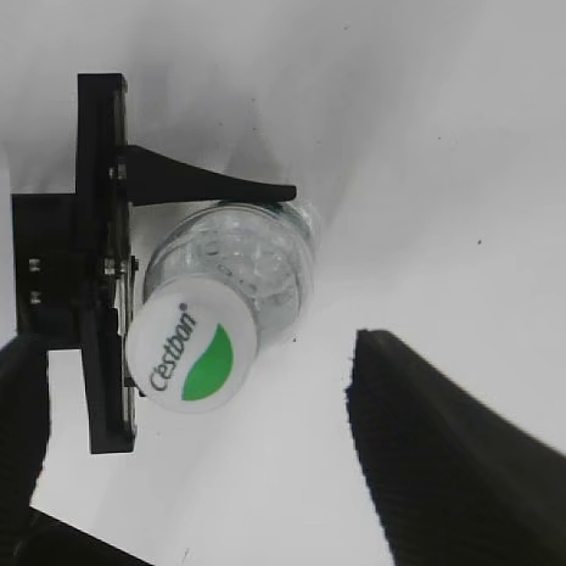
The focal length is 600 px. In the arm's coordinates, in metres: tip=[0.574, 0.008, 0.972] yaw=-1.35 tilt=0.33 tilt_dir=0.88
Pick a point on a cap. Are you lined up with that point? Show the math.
Cap: at (183, 348)
Where the gripper would land: (219, 343)
Error right in the image ≈ -0.008 m
Error up in the image ≈ -0.001 m
Image right, in the arm's axes = (cos(yaw), sin(yaw)) = (cos(-1.35), sin(-1.35)) = (0.219, -0.976)
Image up, in the arm's axes = (-sin(yaw), cos(yaw)) = (0.976, 0.219)
Move = error right · image right + error up · image up = -0.008 · (0.219, -0.976) + (-0.001) · (0.976, 0.219) = (-0.003, 0.008) m
New position = tip + move = (0.574, 0.008) + (-0.003, 0.008) = (0.571, 0.016) m
Length of the move = √((-0.003)² + 0.008²) = 0.009 m
Lined up (within 0.02 m)? 0.009 < 0.02, so yes
